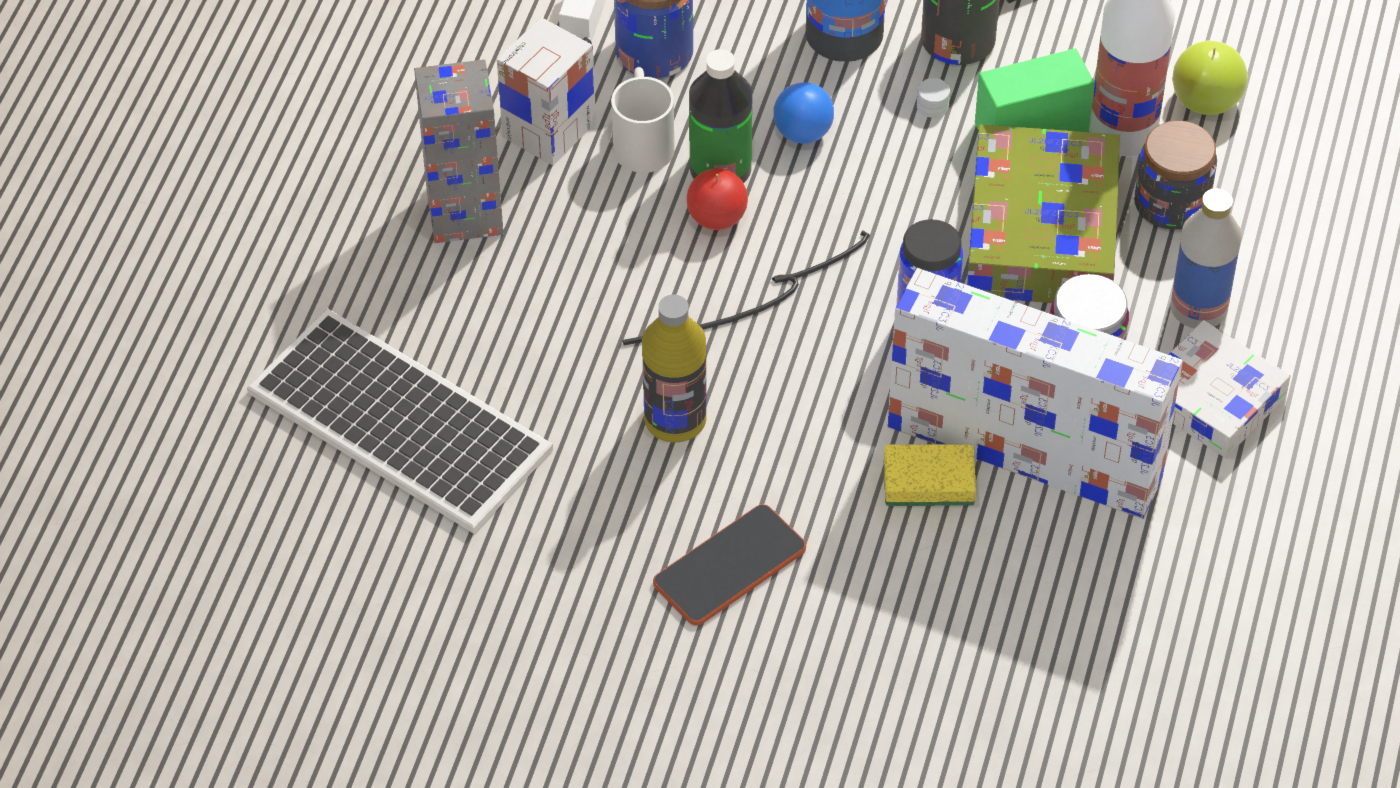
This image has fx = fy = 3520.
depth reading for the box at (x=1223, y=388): 3.61 m
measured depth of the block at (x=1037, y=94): 3.79 m
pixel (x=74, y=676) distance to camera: 3.45 m
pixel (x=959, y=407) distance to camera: 3.55 m
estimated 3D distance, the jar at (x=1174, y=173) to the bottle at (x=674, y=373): 0.60 m
